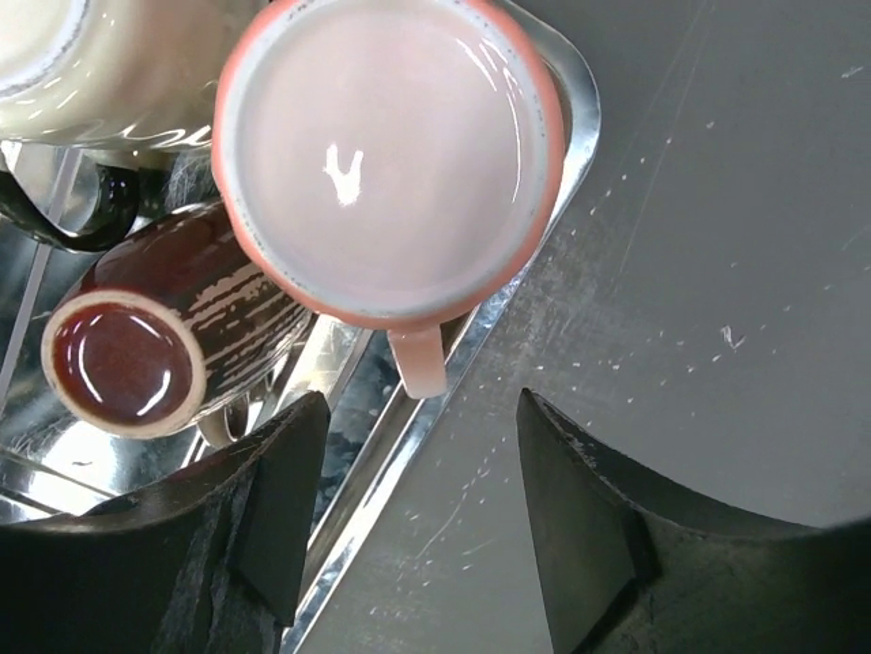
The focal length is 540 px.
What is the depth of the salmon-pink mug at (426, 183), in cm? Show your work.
Real size ≈ 7.8 cm
Edges: (231, 56), (534, 253)
Size in pixels = √((534 − 231)² + (253 − 56)²) = 361 px
Depth = focal length × real size ÷ size in pixels = 540 × 7.8 ÷ 361 = 11.7 cm
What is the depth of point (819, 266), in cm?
21.6
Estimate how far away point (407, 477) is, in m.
0.247
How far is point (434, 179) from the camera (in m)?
0.115
